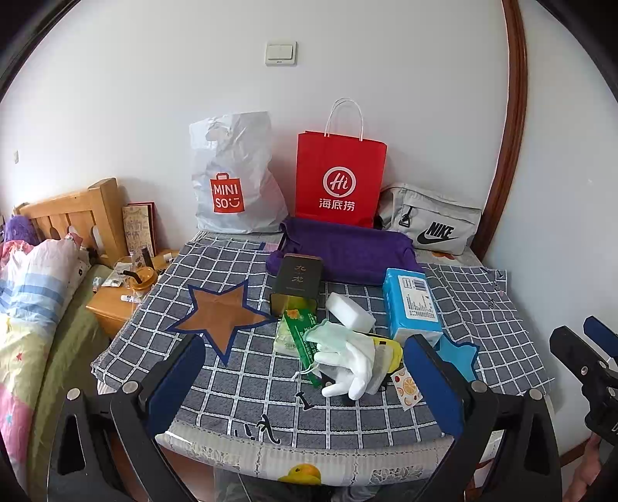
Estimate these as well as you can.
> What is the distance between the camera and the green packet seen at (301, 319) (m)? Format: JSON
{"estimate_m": 0.361}
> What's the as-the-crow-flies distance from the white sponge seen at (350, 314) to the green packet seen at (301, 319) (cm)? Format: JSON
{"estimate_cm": 7.7}
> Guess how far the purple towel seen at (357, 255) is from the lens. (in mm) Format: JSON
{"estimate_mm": 589}
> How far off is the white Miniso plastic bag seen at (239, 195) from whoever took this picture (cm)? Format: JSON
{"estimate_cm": 53.1}
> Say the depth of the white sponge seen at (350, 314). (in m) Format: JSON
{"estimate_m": 0.359}
